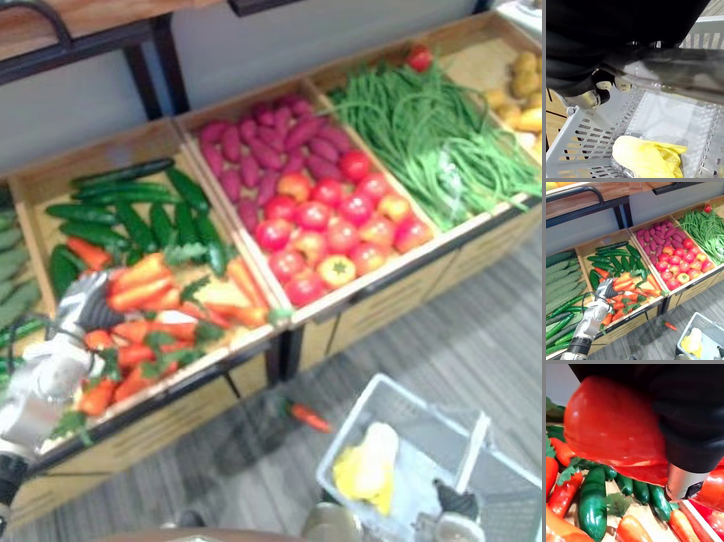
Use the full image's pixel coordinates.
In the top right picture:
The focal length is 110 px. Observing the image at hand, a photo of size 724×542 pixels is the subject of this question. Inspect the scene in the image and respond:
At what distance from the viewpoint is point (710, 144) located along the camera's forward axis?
10.54 inches

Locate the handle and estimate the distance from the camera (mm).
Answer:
[696, 71], 52 mm

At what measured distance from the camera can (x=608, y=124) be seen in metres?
0.295

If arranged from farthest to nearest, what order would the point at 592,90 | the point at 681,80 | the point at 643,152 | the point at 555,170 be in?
the point at 643,152 → the point at 555,170 → the point at 592,90 → the point at 681,80

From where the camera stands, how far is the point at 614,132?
323 millimetres

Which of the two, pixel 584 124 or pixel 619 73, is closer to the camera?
pixel 619 73

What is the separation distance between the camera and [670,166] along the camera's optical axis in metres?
0.246

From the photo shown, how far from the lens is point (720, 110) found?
0.282 metres

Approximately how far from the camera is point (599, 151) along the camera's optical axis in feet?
0.962

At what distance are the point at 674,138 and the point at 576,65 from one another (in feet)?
1.059

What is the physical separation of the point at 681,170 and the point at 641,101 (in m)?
0.214

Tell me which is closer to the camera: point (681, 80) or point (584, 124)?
point (681, 80)

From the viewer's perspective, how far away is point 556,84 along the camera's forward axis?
64mm

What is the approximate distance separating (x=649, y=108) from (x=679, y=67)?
32.5cm

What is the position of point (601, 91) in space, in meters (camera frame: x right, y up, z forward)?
(-0.030, -0.002, 0.100)

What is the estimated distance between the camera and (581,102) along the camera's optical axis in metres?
0.087

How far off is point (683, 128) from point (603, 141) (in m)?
0.222

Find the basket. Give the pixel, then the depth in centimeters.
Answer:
(588,130), 24.8 centimeters

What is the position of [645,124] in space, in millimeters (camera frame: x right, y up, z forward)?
(33, -111, 351)
